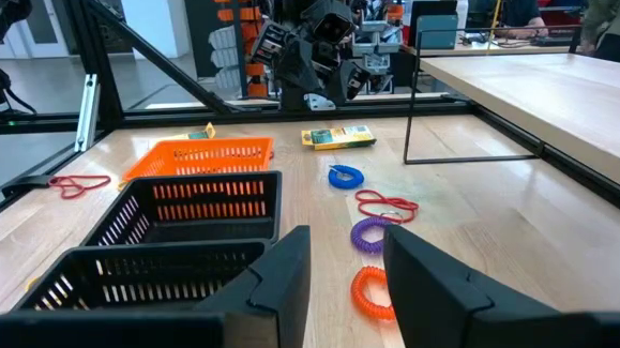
The surface at x=591, y=151 vs the surface at x=585, y=256, which is nearer the lens?
Answer:
the surface at x=591, y=151
what depth is the surface at x=188, y=222 at
Answer:
375 mm
Find the distance between the surface at x=477, y=134 and the camera.
Answer:
608 mm
What's the distance to the surface at x=604, y=266 from the camera position?
Answer:
304 mm
Checking: how far is the surface at x=150, y=191 from my camera right now?
Answer:
353 mm
How far away from the viewer does the surface at x=460, y=103 sit?
Answer:
720 mm
